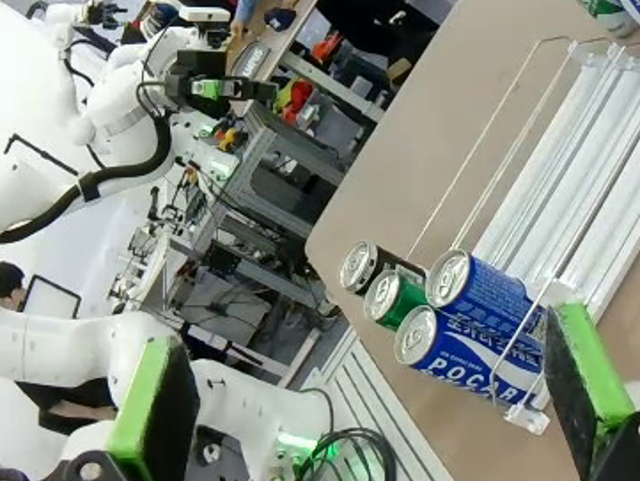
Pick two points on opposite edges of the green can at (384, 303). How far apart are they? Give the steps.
Physical span ≈ 5.6 cm
Edges: (368, 317), (415, 280)
Span in pixels = √((415 − 368)² + (317 − 280)²) = 60 px
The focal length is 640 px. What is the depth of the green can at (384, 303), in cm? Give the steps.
Depth = focal length × physical span ÷ span in pixels = 640 × 5.6 ÷ 60 = 59.7 cm
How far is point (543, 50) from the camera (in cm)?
85.9
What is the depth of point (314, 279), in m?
2.895
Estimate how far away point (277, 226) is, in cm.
295.1
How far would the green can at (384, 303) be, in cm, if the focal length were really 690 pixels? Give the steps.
Depth = focal length × physical span ÷ span in pixels = 690 × 5.6 ÷ 60 = 64.4 cm
